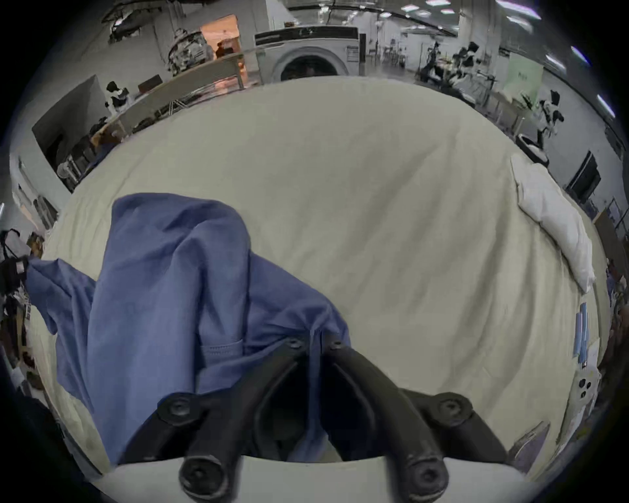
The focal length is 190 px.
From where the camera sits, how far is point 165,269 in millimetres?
124

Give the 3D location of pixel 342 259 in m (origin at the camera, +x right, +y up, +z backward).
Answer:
(0.020, -0.006, -0.132)

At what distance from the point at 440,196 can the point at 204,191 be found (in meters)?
0.251

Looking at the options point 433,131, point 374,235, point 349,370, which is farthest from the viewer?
point 433,131

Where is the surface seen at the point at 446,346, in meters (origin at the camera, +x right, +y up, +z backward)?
(0.090, -0.065, -0.096)

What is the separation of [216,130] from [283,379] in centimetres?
37.4

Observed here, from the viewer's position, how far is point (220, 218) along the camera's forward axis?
0.134 metres

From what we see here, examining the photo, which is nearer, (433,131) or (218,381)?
(218,381)

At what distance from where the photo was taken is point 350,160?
18.3cm

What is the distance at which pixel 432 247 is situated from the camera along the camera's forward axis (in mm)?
130

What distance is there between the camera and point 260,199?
16.5 centimetres

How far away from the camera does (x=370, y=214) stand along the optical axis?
149 mm

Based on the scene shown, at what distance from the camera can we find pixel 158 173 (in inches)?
8.59

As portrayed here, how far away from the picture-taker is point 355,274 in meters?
0.126

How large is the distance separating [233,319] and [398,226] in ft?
0.456

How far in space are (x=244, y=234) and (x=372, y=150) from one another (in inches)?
6.69

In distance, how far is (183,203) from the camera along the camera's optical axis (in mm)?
142

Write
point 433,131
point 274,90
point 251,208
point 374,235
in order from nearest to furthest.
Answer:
point 374,235 < point 251,208 < point 433,131 < point 274,90

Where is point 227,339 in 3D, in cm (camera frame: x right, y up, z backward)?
(-5.4, -5.5, -10.0)

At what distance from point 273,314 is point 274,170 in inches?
5.75

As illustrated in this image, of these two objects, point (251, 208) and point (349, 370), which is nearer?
point (349, 370)

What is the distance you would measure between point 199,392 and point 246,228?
0.129 m

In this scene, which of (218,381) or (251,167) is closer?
(218,381)
